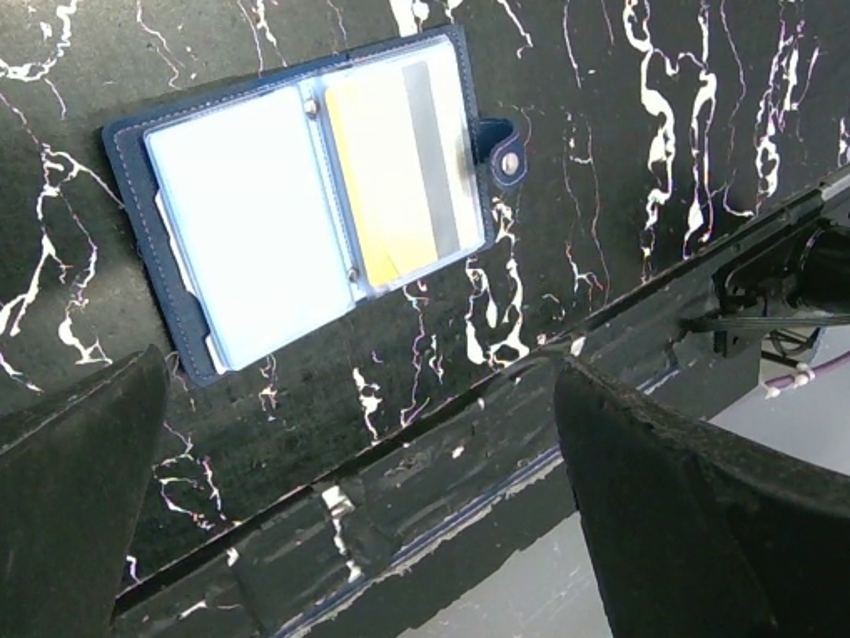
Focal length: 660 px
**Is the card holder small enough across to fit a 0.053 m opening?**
no

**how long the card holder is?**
0.159 m.

